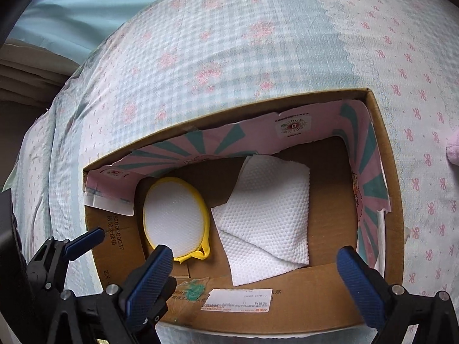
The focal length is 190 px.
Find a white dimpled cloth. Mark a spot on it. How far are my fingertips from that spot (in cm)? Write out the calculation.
Where the fingertips would meet: pixel (255, 246), depth ≈ 12.9 cm
White dimpled cloth: pixel (262, 221), depth ≈ 20.4 cm
Ahead = object depth − fingertip depth = 20.4 − 12.9 = 7.5 cm
Right of the fingertips ≈ 0.9 cm
Down from the fingertips ≈ -0.7 cm
Straight-line distance = √(ahead² + right² + down²) = √(7.5² + 0.9² + (-0.7)²) = 7.6 cm
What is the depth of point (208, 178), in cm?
23.1
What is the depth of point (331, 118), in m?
0.142
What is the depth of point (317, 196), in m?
0.199
